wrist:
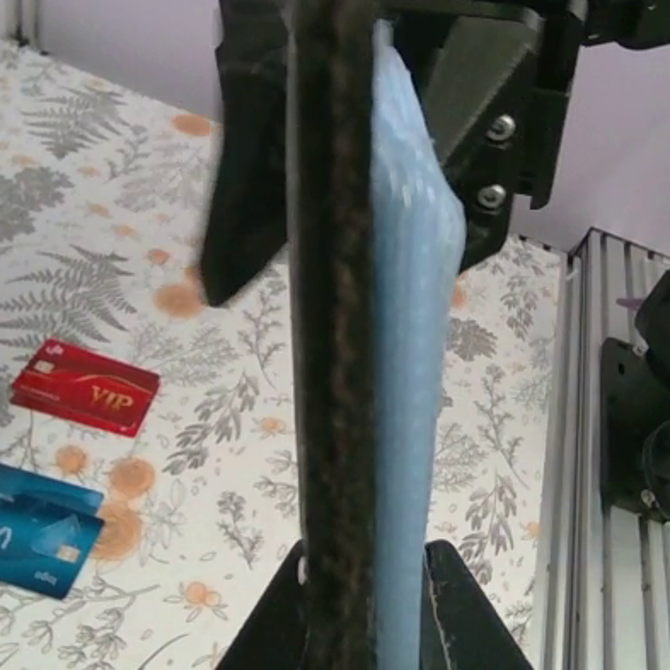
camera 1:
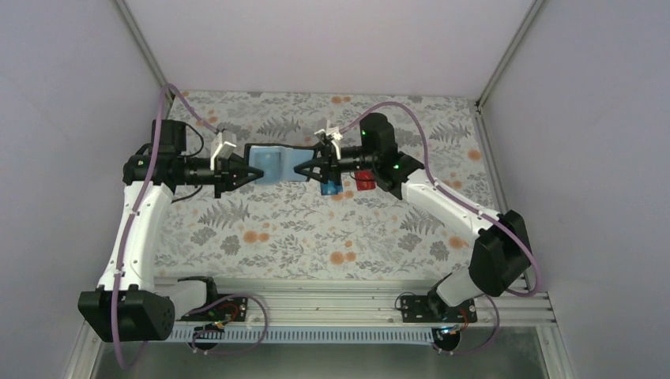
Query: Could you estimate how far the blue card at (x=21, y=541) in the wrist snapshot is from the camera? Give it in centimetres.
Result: 41.4
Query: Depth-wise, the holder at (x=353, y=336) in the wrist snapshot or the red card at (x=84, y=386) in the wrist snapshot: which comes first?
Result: holder
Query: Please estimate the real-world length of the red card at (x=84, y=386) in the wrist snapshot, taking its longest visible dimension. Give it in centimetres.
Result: 8.9
